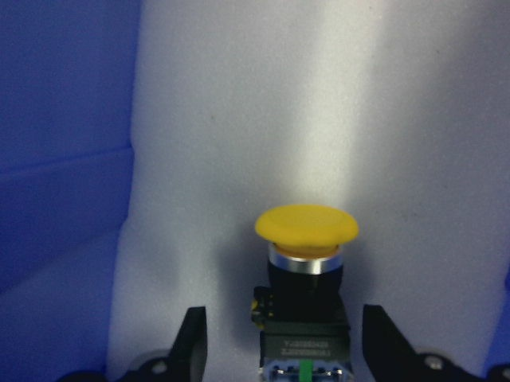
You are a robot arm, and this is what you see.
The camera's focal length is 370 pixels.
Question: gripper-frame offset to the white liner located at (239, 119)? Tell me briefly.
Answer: About 2.0 centimeters left, 9.0 centimeters up and 1.2 centimeters forward.

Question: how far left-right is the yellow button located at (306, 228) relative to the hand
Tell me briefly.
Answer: That's 0.9 centimeters right.

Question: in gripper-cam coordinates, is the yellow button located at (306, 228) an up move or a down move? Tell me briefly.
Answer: Up in the wrist-cam view.

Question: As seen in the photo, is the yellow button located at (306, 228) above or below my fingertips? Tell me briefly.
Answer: In the photo, the yellow button located at (306, 228) is above the fingertips.

